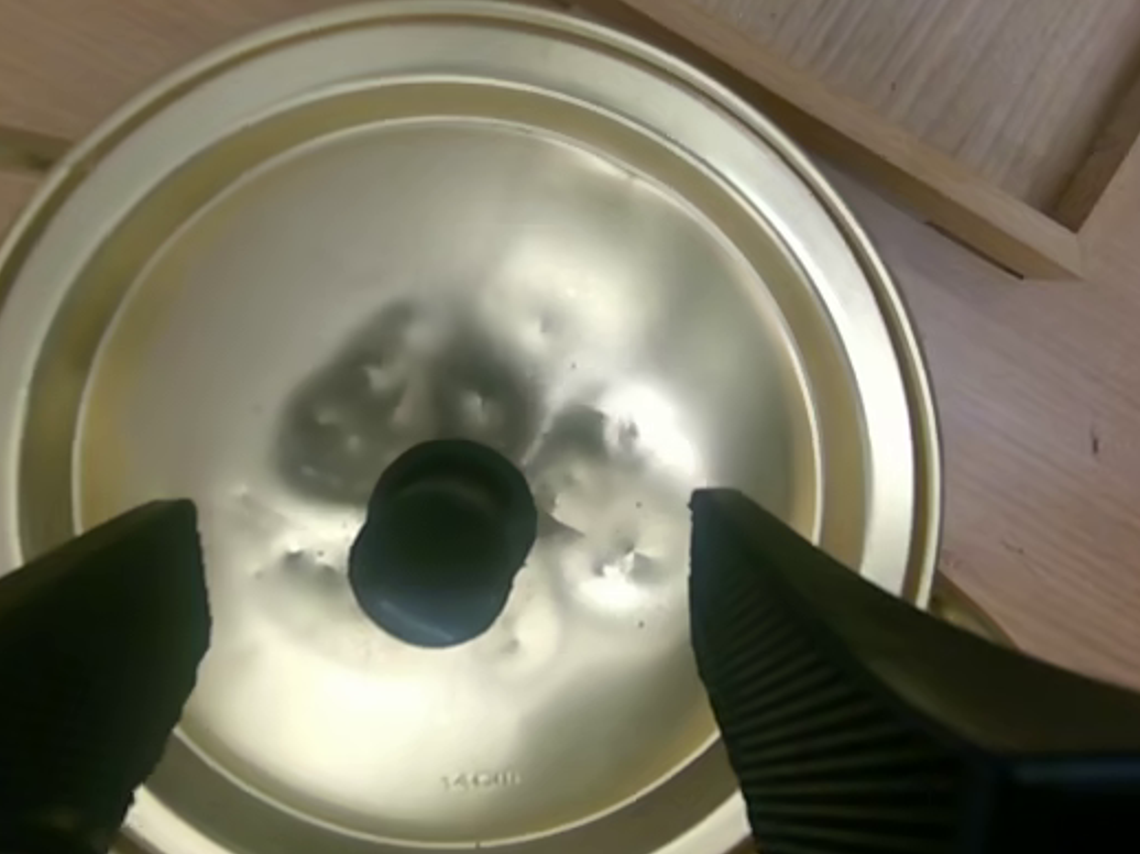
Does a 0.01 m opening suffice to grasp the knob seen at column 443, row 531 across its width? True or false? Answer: false
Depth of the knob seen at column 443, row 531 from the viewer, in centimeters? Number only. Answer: 12.0
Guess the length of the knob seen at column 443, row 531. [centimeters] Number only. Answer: 3.4
